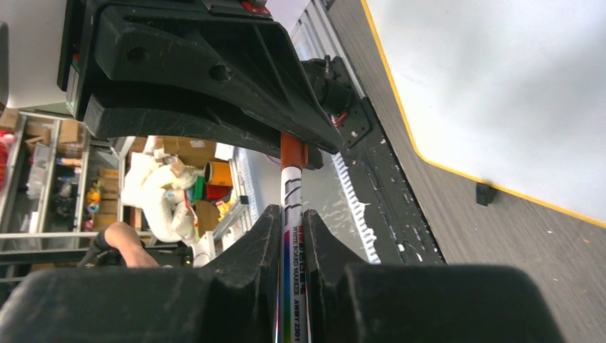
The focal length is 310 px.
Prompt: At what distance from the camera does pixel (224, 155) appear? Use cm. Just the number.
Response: 107.7

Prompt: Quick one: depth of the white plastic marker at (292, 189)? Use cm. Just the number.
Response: 14.2

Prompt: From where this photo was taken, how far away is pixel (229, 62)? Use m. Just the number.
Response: 0.143

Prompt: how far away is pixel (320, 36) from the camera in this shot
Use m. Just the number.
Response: 0.708

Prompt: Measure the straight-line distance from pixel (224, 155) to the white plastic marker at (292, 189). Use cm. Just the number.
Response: 97.2

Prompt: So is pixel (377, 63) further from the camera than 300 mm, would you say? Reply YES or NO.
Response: YES.

